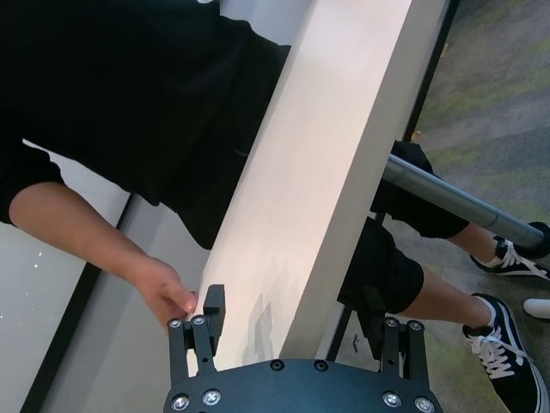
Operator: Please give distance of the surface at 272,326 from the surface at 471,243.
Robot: 80.7 cm.
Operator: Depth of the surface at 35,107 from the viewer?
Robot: 45.7 cm.
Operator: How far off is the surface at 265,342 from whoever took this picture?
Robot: 17.3 cm.
